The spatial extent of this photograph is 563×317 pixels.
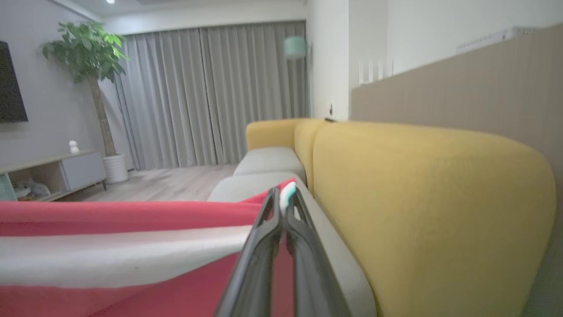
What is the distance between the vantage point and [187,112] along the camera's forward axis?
3339 millimetres

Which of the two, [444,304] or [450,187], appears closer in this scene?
[450,187]

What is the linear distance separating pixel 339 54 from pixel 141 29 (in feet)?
9.869

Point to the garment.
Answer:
[109, 246]

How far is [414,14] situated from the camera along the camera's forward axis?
3.838ft

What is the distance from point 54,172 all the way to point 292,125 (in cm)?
245.7

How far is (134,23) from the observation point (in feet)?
9.755

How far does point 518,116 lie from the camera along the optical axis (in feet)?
1.542

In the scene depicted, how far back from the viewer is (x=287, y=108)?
3392 mm

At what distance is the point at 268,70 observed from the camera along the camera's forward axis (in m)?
3.238

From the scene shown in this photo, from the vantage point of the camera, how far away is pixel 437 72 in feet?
2.355

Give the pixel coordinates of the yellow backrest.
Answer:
(431, 198)

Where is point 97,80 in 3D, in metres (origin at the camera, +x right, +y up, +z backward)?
(-2.294, 1.192, -2.616)

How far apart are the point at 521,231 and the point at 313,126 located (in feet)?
4.275

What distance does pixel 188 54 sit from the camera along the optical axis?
10.275 feet

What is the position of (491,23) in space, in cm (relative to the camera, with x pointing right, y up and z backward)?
(76.3, 55.8, -74.1)

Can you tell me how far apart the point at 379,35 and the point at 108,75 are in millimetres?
2955

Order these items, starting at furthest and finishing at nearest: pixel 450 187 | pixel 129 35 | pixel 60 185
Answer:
pixel 129 35, pixel 60 185, pixel 450 187

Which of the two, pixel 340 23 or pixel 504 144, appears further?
pixel 340 23
